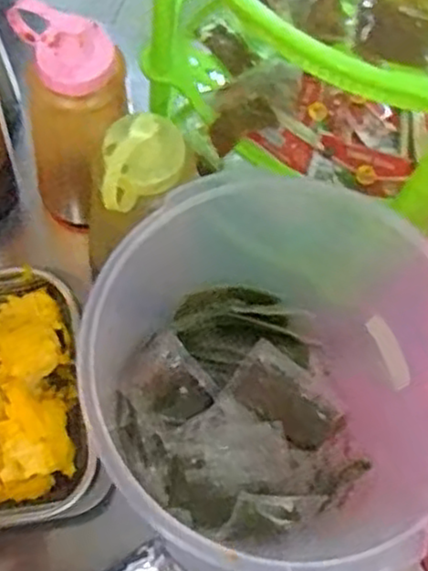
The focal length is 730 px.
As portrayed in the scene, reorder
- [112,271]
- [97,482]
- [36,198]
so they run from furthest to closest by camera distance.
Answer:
[36,198] > [97,482] > [112,271]

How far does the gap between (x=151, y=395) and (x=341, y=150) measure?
0.251 meters

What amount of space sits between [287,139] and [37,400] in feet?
0.965

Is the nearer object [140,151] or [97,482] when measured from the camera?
[140,151]

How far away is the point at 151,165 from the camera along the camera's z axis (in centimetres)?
49.7

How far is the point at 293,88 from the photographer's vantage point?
59.0 centimetres

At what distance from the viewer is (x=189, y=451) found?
0.611 m

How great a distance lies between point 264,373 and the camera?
0.633 m

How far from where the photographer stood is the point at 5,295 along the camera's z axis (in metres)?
0.631

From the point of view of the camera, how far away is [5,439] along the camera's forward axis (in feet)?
1.812

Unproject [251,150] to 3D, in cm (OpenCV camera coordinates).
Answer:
(2.7, -10.2, 56.2)

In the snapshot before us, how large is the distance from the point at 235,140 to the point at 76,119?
12.5cm

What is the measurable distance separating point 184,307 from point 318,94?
205 mm

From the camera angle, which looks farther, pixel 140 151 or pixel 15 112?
pixel 15 112

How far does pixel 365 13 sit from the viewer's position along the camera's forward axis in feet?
1.601

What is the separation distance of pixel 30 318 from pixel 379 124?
33.3cm

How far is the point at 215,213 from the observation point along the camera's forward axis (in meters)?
0.503

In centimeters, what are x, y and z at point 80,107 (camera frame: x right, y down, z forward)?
(-10.2, -13.6, 55.1)

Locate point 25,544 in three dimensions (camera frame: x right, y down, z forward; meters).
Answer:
(-0.237, 0.325, 0.888)

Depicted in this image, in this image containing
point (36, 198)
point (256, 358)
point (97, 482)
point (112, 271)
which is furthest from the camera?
point (36, 198)

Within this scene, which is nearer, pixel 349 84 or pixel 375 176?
pixel 349 84

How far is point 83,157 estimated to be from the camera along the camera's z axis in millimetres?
624

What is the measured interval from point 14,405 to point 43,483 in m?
0.067
